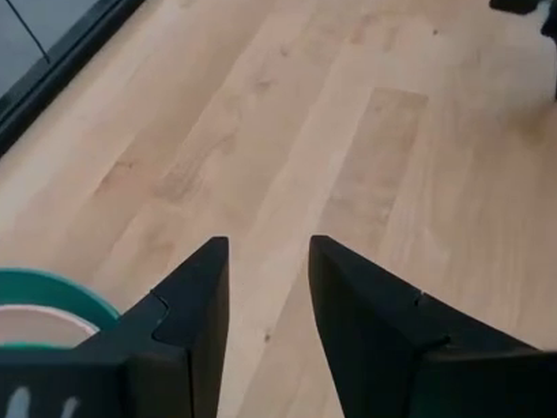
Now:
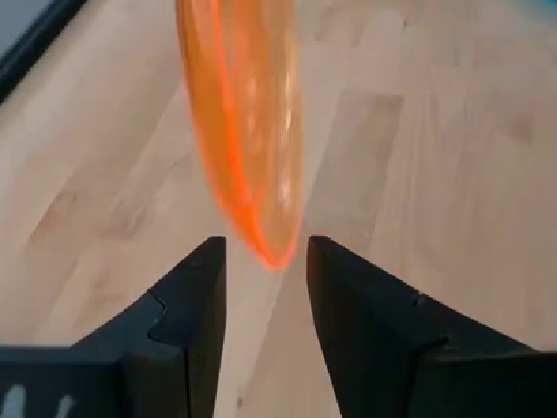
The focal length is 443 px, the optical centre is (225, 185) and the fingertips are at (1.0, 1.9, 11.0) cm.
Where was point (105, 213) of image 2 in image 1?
[159, 177]
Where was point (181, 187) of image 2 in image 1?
[226, 160]
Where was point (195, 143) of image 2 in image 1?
[239, 124]
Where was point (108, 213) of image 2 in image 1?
[161, 177]
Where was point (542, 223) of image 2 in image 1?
[543, 213]
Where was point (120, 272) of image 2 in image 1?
[170, 228]
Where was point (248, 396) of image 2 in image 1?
[275, 333]
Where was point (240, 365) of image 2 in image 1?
[266, 310]
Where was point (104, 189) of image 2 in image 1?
[158, 157]
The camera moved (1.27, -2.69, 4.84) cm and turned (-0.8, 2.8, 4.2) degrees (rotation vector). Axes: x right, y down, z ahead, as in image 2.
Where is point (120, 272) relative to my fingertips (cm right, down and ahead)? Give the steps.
Same point in image 1: (170, 228)
Lens distortion: small
Without the rotation = (170, 228) rotated by (0.8, -2.8, -4.2) degrees = (151, 227)
Shift in y = 227 - 272 = -45 px
Pixels from centre = 227 - 185 = 42 px
Depth = (focal length * move down - pixels from centre * move ahead) / shift = (443 * (-2.69) - 42 * 4.84) / (-45) = (-1191.67 - 203.28) / (-45) = -1394.95 / (-45) = 31.0 cm
Right of the camera = (x - centre x) * depth / focal length = (120 - 225) * 31.0 / 443 = -7.3 cm
Down from the camera = (y - centre y) * depth / focal length = (272 - 185) * 31.0 / 443 = 6.1 cm
Offset = (right, down, depth) - fingertips = (-7.3, 6.1, 31.0) - (1.0, 1.9, 11.0) = (-8.3, 4.2, 20.0) cm
Would the fingertips close on that exact spot? no
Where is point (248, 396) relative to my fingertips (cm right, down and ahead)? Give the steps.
Same point in image 1: (275, 333)
Lens distortion: small
Without the rotation = (275, 333) rotated by (0.8, -2.8, -4.2) degrees = (263, 322)
Shift in y = 322 - 396 = -74 px
Pixels from centre = 322 - 185 = 137 px
Depth = (focal length * move down - pixels from centre * move ahead) / shift = (443 * (-2.69) - 137 * 4.84) / (-74) = (-1191.67 - 663.08) / (-74) = -1854.75 / (-74) = 25.1 cm
Right of the camera = (x - centre x) * depth / focal length = (248 - 225) * 25.1 / 443 = 1.3 cm
Down from the camera = (y - centre y) * depth / focal length = (396 - 185) * 25.1 / 443 = 12.0 cm
Offset = (right, down, depth) - fingertips = (1.3, 12.0, 25.1) - (1.0, 1.9, 11.0) = (0.3, 10.1, 14.1) cm
Would the fingertips close on that exact spot? no
